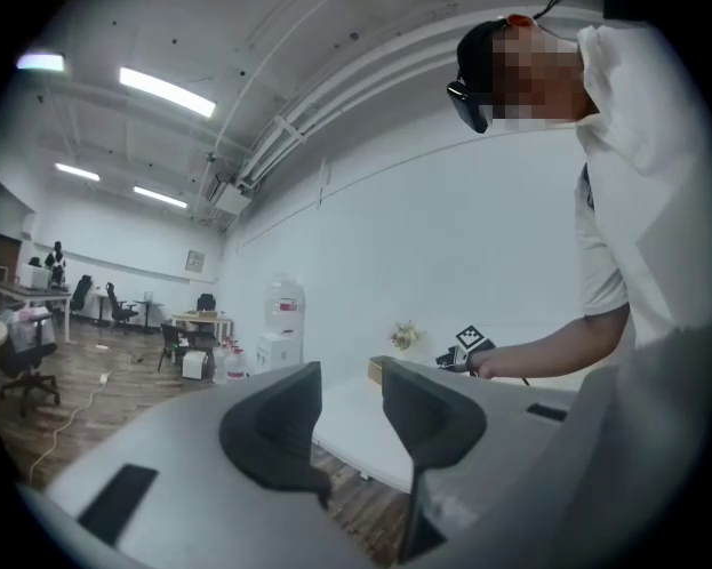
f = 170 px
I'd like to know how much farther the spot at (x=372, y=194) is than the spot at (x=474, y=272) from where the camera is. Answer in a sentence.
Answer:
The range offset of the spot at (x=372, y=194) beyond the spot at (x=474, y=272) is 0.466 metres.
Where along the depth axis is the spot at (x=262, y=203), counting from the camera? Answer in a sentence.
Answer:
The camera sees the spot at (x=262, y=203) at a depth of 2.732 metres.
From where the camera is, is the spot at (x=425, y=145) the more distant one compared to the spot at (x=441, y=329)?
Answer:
Yes
